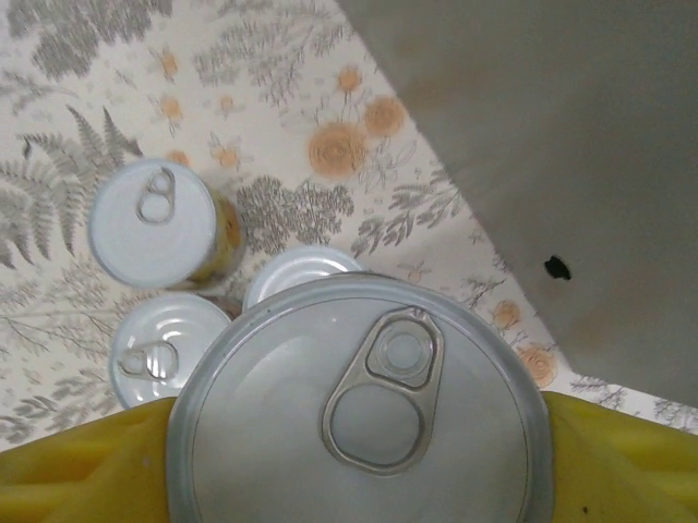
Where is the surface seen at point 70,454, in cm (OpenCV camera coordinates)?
(-4.8, 3.3, 7.1)

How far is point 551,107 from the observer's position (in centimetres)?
15.2

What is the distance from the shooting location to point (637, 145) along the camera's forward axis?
0.125 metres

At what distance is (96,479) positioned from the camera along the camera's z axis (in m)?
0.063

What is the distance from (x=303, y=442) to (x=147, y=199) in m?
0.205

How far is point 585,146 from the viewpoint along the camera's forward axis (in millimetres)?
147

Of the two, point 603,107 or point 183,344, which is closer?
point 603,107

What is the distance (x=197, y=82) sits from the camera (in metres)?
0.311

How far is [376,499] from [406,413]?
0.056 feet

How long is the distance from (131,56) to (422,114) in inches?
8.79

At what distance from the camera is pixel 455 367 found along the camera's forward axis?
83 millimetres

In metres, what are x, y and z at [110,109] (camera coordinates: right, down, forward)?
(-0.179, -0.113, 0.312)

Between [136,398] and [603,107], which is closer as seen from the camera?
[603,107]

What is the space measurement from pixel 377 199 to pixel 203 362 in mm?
228

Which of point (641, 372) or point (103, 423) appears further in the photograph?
point (641, 372)

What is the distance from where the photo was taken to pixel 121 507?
0.069 metres

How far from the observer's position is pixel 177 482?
0.255 feet
